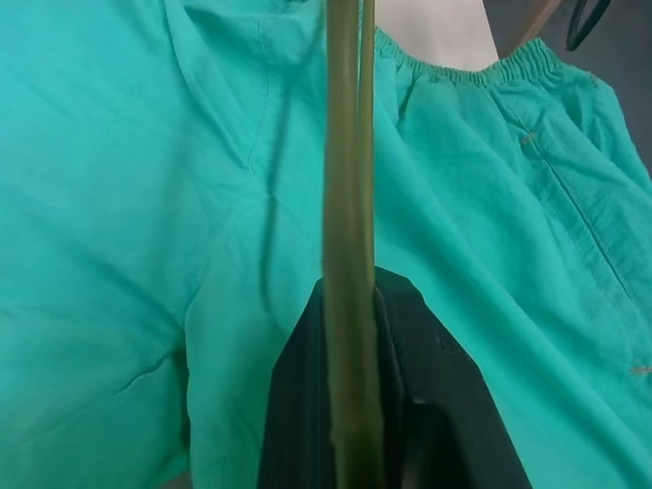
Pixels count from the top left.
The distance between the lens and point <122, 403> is 12.7 cm.
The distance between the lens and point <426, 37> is 30.2 cm.
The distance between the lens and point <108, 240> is 14.8 cm.
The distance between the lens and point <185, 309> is 14.4 cm.
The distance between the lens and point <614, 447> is 16.3 cm.
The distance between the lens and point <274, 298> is 15.4 cm.
